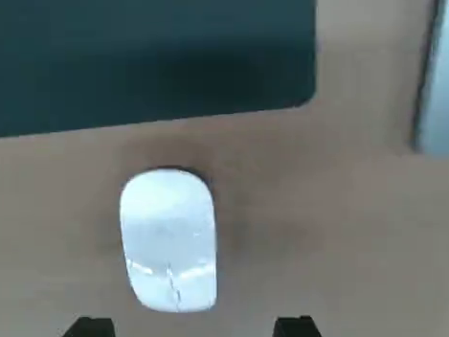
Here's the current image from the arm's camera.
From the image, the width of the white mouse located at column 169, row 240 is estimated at 6cm.
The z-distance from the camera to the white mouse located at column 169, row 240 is 22cm.
